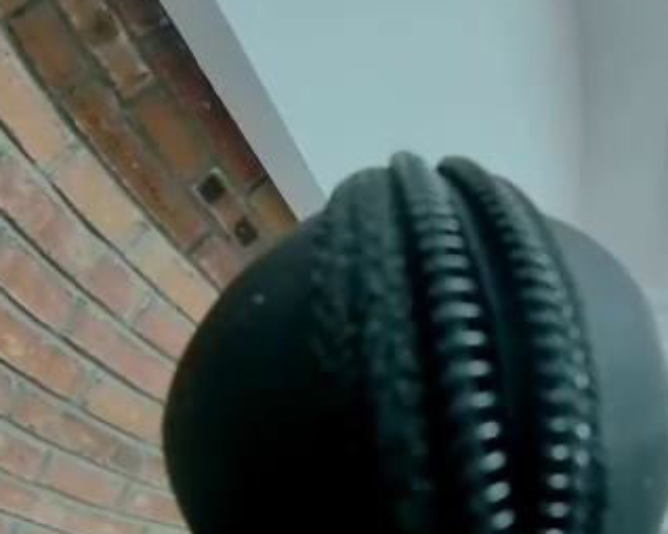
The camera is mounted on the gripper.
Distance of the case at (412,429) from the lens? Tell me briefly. Close to 2.2 inches.
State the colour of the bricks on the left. The bricks are mostly reddish-orange and brown.
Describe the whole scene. A dark, rounded object with an open zip stands close to the camera and fills much of the lower part of the view. Behind it, a brick surface curves across the left side, and a plain pale surface fills the upper right.
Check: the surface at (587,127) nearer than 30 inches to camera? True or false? False
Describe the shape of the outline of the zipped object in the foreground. Rounded, with a bulging top
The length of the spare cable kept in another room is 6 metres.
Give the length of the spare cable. The spare cable is 6 metres long.
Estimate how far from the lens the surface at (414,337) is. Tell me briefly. Approximately 2.6 inches.
